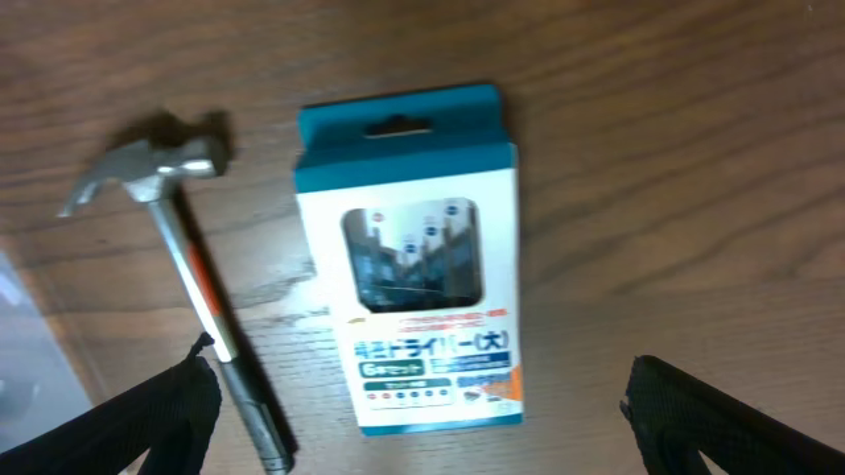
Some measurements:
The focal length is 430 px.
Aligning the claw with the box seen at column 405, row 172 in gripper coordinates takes 0.5 cm left and 3.0 cm up.
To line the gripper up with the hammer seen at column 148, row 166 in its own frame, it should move 9.8 cm left and 3.0 cm up.
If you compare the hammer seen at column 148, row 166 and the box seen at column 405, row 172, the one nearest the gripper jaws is the box.
